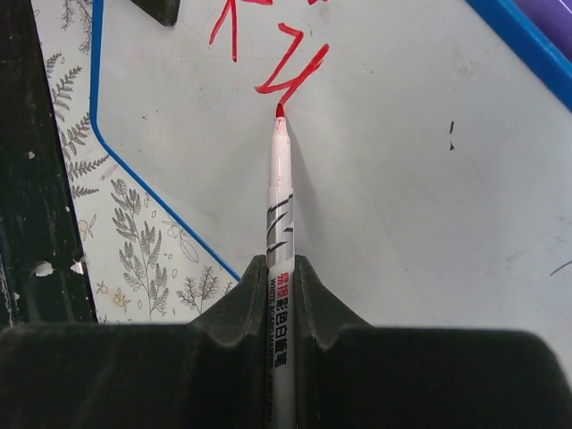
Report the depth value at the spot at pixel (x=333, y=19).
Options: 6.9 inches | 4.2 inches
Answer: 4.2 inches
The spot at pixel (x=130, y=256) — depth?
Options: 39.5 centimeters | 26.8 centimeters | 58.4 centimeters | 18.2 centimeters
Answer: 26.8 centimeters
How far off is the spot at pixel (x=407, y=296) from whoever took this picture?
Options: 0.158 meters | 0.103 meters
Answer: 0.158 meters
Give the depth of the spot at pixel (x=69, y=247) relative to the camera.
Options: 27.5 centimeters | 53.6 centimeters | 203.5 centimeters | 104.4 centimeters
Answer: 27.5 centimeters
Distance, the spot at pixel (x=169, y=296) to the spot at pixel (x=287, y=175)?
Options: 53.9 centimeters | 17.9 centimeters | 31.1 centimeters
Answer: 17.9 centimeters
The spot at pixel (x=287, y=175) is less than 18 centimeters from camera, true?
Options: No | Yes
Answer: Yes
